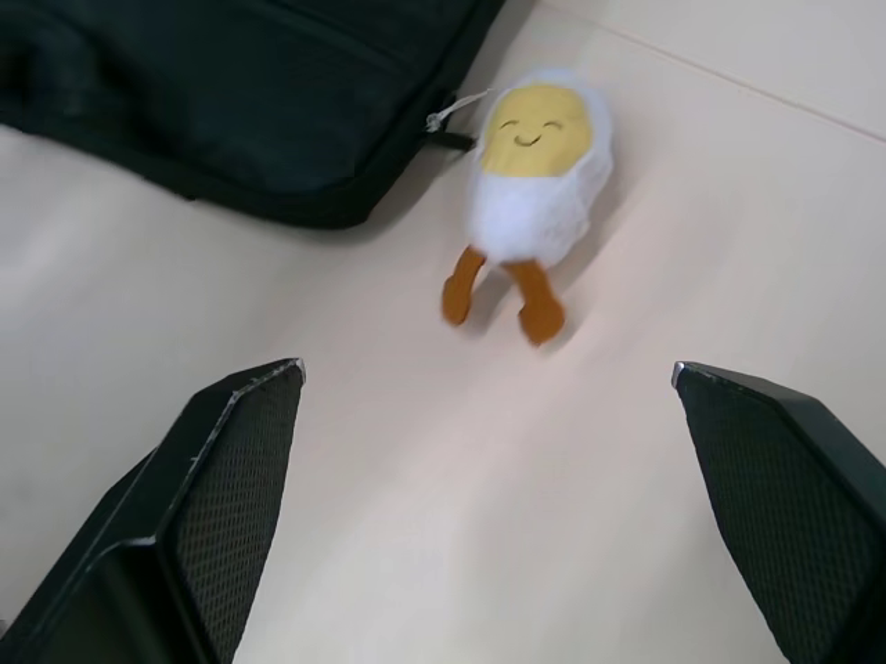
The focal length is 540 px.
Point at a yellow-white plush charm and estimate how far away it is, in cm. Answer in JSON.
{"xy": [546, 141], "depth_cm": 19.6}
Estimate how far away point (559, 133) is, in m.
0.197
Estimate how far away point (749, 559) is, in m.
0.079
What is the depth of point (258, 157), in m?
0.221
